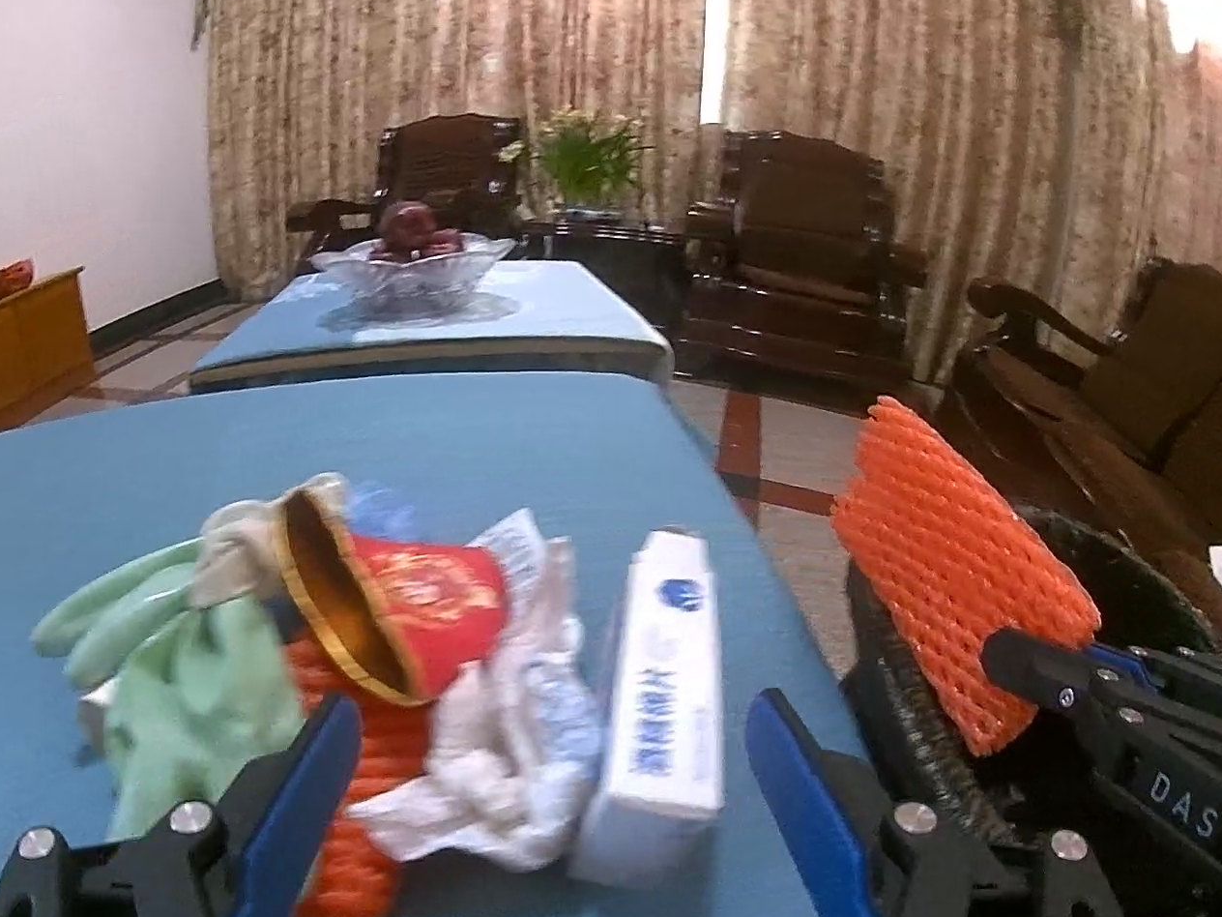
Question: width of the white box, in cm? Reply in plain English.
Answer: I'd put it at 3.3cm.

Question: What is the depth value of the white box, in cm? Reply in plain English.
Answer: Depth: 17.1cm.

